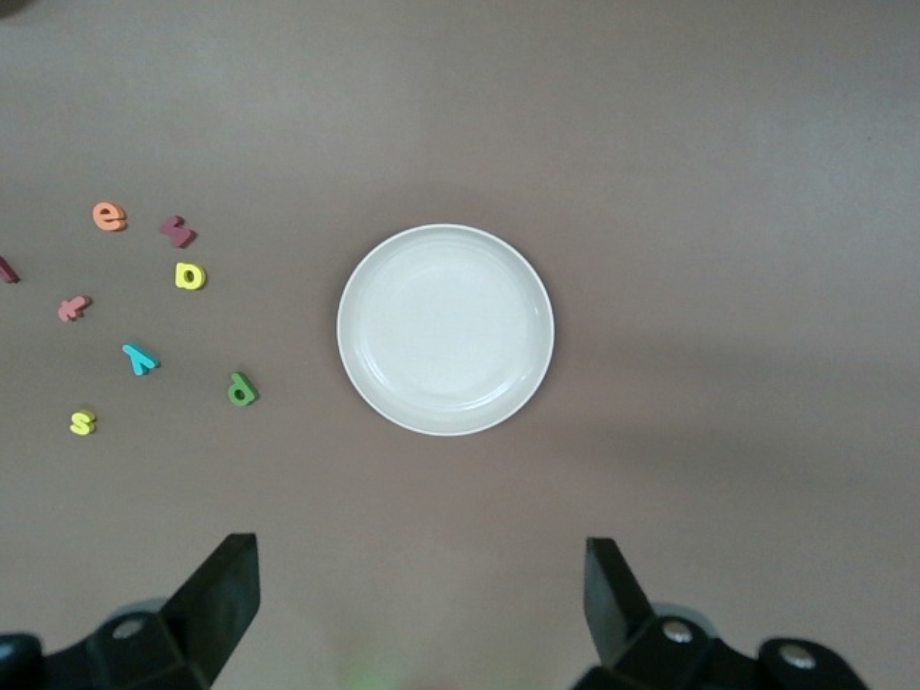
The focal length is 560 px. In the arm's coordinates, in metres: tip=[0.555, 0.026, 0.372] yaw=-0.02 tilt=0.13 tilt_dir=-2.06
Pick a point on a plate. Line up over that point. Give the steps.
Plate: at (446, 312)
Going straight down, the gripper lands at: (471, 319)
Gap right in the image ≈ -0.023 m
Gap up in the image ≈ 0.008 m
Image right, in the arm's axes = (cos(yaw), sin(yaw)) = (cos(-0.02), sin(-0.02)) = (1.000, -0.020)
Image up, in the arm's axes = (-sin(yaw), cos(yaw)) = (0.020, 1.000)
Move = gap right * image right + gap up * image up = -0.023 * (1.000, -0.020) + 0.008 * (0.020, 1.000) = (-0.023, 0.008) m
Goal = tip + move = (0.555, 0.026) + (-0.023, 0.008) = (0.532, 0.034) m
Distance to move = sqrt((-0.023)^2 + 0.008^2) = 0.024 m
Lined up to begin with (within 0.02 m)? 0.024 >= 0.02, so no
